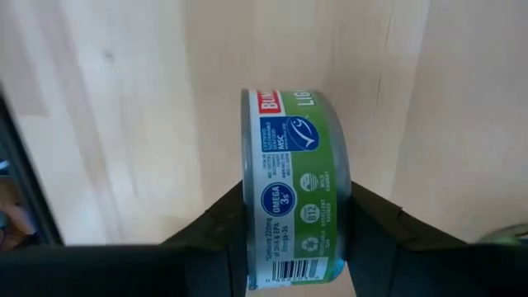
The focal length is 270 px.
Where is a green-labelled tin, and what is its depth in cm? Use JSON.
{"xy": [294, 190], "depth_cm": 8.1}
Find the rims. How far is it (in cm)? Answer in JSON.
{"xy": [247, 202], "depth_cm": 8.1}
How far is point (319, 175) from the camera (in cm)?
8.2
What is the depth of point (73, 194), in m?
0.266
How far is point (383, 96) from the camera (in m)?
0.158
